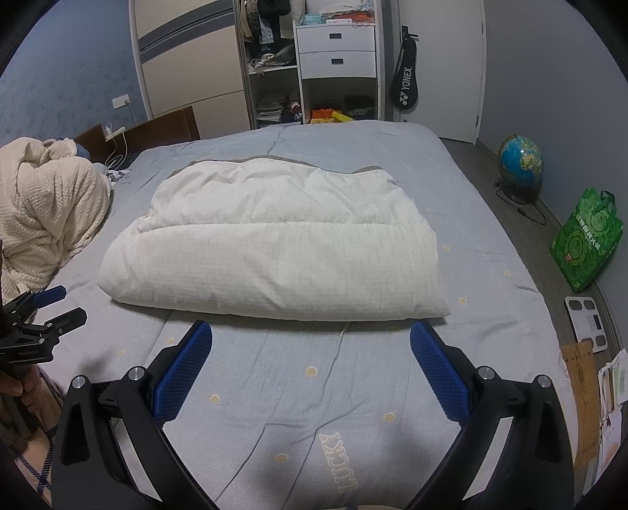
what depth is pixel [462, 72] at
132.2 cm
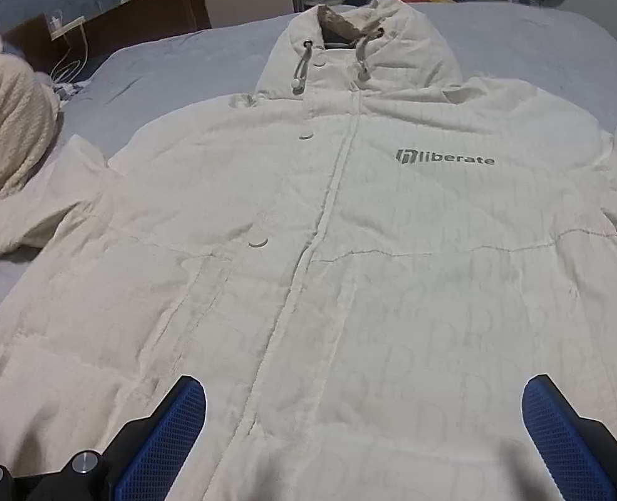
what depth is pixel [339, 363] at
18.8 cm
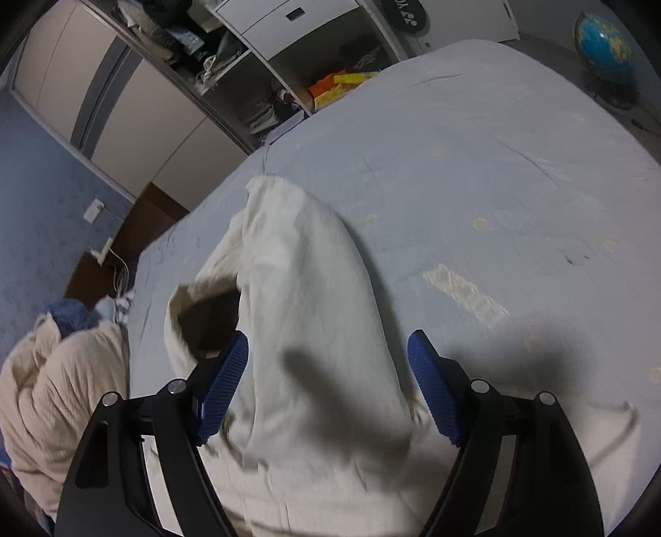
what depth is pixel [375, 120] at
37.4 cm
